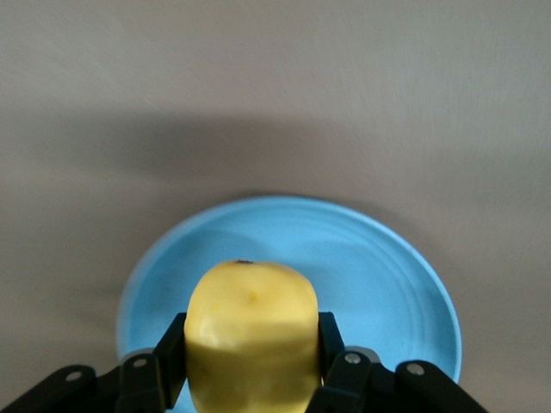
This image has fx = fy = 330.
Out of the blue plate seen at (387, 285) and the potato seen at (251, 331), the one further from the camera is the blue plate.
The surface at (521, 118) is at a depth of 17.3 cm.
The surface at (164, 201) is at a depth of 20.3 cm.
